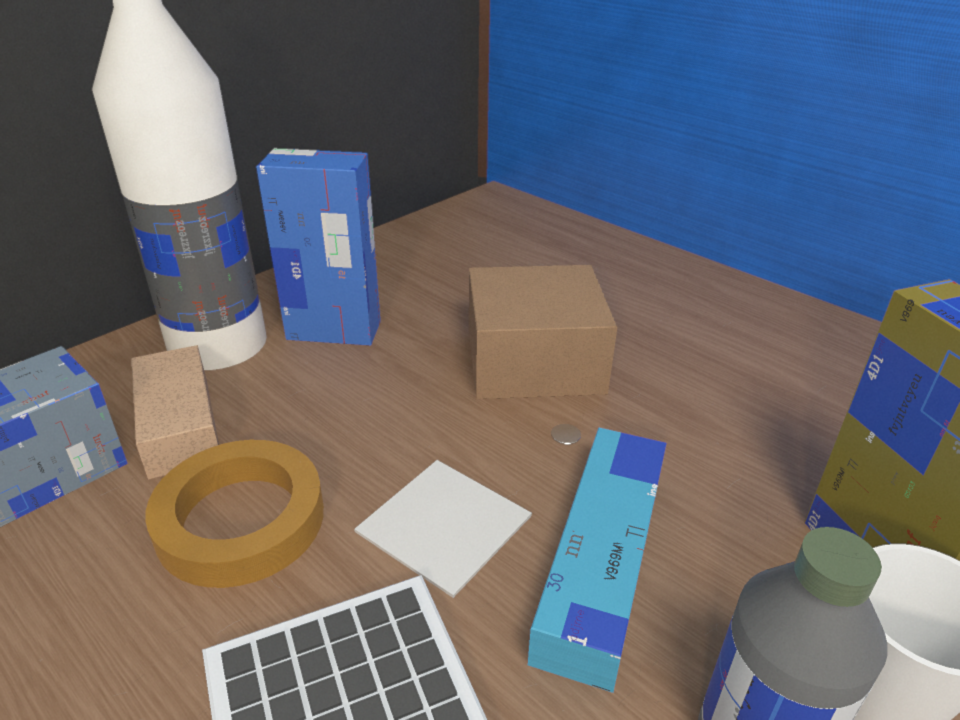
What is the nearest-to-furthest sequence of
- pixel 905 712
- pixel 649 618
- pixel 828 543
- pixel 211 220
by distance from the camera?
pixel 828 543, pixel 905 712, pixel 649 618, pixel 211 220

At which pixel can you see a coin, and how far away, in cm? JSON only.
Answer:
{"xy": [565, 434], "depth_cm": 57.8}

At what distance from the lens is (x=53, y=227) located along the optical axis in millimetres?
664

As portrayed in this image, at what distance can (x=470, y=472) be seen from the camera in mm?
545

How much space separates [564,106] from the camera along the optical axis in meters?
0.879

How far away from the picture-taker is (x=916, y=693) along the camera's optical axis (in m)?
0.337

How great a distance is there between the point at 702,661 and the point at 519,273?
1.160 feet

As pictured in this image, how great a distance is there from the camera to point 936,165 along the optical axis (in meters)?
0.634

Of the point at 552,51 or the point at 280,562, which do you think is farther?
the point at 552,51

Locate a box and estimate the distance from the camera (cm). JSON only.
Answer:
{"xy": [322, 244], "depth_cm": 62.3}

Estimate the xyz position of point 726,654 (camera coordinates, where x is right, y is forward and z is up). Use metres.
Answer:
(0.115, 0.342, -0.138)

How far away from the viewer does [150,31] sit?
1.668 ft

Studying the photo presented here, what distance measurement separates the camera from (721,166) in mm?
772

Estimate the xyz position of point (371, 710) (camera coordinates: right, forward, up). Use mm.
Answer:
(-56, 378, -180)

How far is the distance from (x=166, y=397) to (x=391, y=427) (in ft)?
0.563

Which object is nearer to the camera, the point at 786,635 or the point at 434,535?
the point at 786,635

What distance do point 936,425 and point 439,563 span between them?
297 mm

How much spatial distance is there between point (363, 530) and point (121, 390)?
0.896ft

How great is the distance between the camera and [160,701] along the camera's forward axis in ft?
1.306
